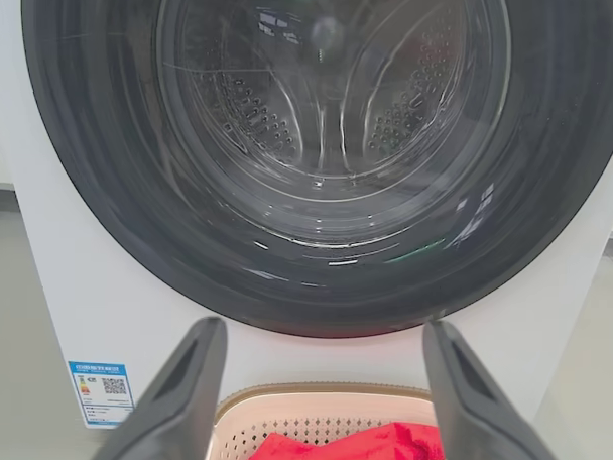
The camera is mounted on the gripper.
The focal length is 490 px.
1. If I drew a straight line from the surface at (390, 277) to the surface at (120, 303), how long would it be?
[1] 28 centimetres
[2] 105 centimetres
[3] 55 centimetres
[1]
2. How far from the camera would you say the surface at (390, 277) is?
[1] 24 centimetres
[2] 90 centimetres
[3] 46 centimetres
[4] 12 centimetres
[3]
3. How far does the surface at (455, 311) sit from the surface at (590, 395)?
[1] 68 centimetres
[2] 45 centimetres
[3] 153 centimetres
[4] 102 centimetres
[2]
4. Estimate how far from the lens the surface at (366, 136) is.
[1] 114 centimetres
[2] 47 centimetres
[3] 31 centimetres
[4] 74 centimetres
[2]
